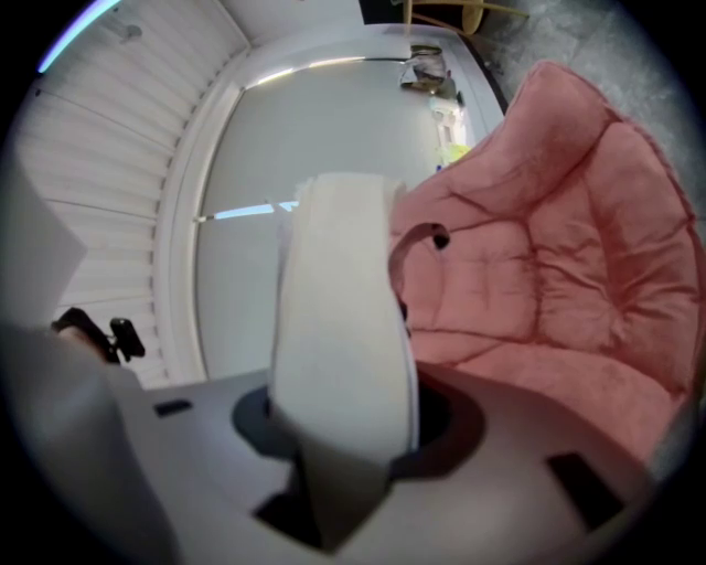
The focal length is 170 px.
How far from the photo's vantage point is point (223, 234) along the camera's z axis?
3.611 ft

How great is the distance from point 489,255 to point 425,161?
0.77 m

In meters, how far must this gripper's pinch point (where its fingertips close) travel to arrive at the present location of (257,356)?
1.36

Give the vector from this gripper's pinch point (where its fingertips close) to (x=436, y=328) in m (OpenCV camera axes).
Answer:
(0.255, 0.107, 0.375)

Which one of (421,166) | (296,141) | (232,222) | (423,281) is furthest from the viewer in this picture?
(232,222)

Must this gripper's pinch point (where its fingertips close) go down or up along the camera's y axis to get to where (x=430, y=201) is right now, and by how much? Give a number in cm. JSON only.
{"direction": "up", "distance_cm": 30.2}

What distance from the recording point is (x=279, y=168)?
3.274 ft

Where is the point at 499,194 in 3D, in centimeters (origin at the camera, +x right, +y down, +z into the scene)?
(35.5, -20.8, 31.4)

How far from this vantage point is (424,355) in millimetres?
423

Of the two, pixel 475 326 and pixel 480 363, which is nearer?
pixel 480 363

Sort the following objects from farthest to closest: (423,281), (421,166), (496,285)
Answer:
1. (421,166)
2. (423,281)
3. (496,285)

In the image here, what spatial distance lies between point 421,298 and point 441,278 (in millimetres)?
95

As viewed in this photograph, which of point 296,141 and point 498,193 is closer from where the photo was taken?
point 498,193

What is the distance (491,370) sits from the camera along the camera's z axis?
0.841 ft

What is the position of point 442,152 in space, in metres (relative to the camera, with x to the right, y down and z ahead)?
(0.503, -0.738, 0.776)

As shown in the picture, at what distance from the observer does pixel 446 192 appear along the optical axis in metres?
0.44

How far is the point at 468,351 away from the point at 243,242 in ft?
4.62

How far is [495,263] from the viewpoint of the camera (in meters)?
0.41

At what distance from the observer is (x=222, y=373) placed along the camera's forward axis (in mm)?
1178

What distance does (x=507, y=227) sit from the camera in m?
0.37

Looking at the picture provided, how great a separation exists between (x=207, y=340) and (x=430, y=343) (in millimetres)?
1832

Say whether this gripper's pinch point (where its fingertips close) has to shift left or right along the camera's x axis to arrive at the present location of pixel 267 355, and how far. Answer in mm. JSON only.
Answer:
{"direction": "left", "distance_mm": 659}

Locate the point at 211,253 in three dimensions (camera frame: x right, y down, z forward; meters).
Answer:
(-1.247, -0.208, 1.133)

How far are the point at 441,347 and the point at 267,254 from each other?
3.625 feet

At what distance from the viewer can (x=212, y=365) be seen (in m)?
1.20

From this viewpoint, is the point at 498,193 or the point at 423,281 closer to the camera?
the point at 498,193

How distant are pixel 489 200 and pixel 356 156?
2.860 feet
